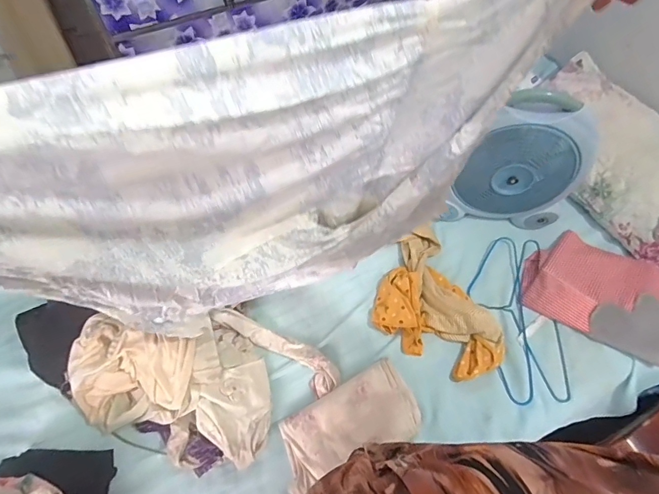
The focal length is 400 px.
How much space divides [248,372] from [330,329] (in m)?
0.200

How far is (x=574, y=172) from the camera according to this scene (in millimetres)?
838

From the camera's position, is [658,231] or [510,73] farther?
[658,231]

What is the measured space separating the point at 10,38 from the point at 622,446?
2.523 meters

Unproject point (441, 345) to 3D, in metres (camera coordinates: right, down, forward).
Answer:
(0.255, 0.222, 0.887)

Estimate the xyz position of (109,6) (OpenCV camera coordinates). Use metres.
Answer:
(-0.722, -0.793, 1.346)

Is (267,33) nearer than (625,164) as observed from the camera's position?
Yes

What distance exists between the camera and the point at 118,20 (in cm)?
138.7

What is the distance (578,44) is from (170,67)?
1.330 meters

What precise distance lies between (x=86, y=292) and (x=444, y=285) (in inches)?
27.50

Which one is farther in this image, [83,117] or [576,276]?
[576,276]

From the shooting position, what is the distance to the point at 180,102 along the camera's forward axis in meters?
0.273

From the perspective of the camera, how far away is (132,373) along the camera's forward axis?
0.790 meters

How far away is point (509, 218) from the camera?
1055 mm

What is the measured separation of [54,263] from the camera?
1.265ft

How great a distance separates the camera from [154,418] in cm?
77.8

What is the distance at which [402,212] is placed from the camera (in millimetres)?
468

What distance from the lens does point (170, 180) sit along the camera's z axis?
1.206ft

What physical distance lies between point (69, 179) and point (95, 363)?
0.631 metres

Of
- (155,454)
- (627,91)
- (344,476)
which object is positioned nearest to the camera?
(344,476)

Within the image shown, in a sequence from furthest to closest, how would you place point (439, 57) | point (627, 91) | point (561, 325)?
1. point (627, 91)
2. point (561, 325)
3. point (439, 57)

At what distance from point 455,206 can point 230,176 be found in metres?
0.760

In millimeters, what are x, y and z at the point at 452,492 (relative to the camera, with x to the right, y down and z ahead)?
(78, 156, 248)
